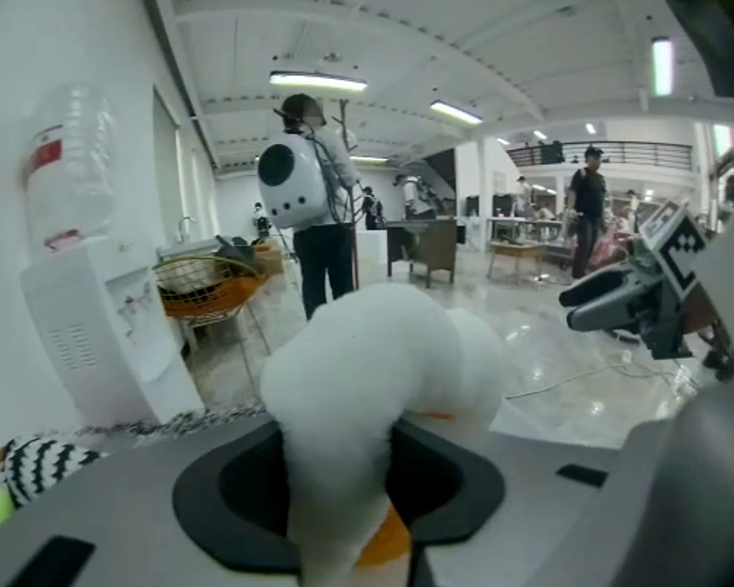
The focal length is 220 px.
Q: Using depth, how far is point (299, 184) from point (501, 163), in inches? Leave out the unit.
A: 223.1
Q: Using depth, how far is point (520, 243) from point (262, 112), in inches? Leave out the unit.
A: 173.4
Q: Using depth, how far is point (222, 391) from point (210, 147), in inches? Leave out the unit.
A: 181.6
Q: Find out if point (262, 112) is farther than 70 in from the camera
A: yes
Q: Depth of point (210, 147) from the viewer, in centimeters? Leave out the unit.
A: 321.4
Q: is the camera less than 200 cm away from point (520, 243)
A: no
